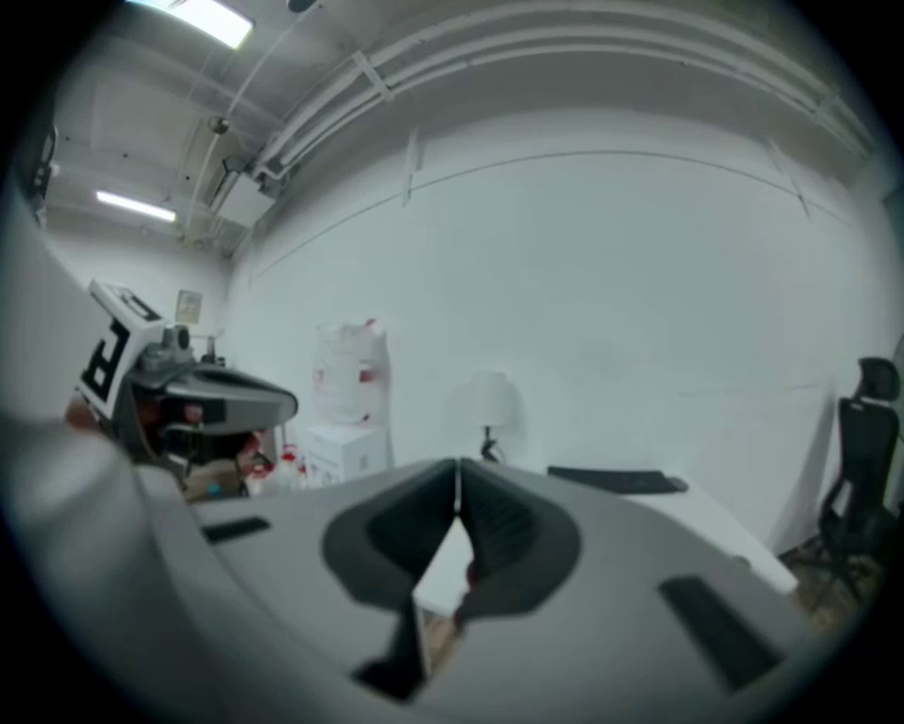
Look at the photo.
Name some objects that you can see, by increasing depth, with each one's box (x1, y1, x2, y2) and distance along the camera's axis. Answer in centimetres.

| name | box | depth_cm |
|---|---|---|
| white table lamp | [470, 370, 514, 462] | 68.2 |
| white cardboard box | [302, 424, 387, 488] | 76.5 |
| white plastic bag | [314, 320, 387, 424] | 87.8 |

